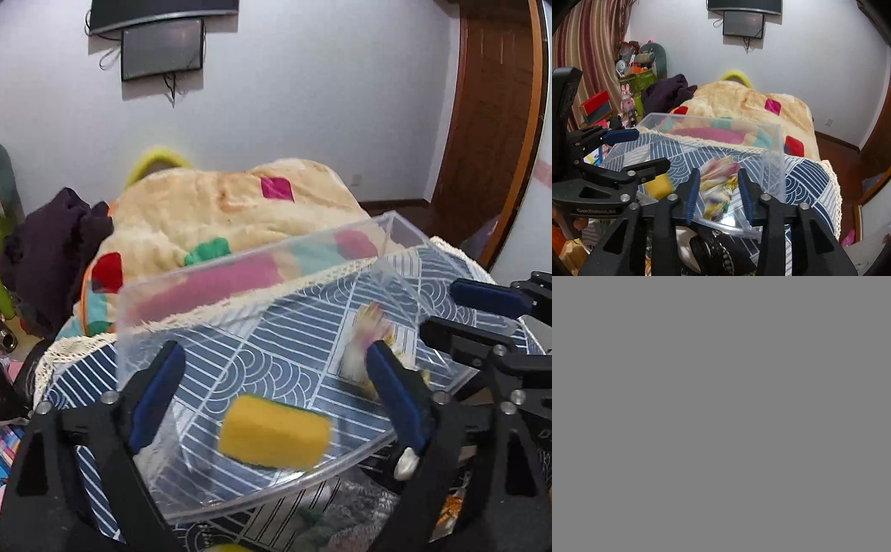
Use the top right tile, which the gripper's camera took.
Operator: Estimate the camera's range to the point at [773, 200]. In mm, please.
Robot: It's 72 mm away.
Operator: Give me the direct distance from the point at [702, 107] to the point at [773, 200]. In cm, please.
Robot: roughly 58 cm
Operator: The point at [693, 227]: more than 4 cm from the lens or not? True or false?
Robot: true
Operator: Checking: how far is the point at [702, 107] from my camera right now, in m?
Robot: It's 0.61 m away.
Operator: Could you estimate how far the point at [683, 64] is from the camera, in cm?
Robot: It's 138 cm away.
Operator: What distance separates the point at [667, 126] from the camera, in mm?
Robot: Around 262 mm.
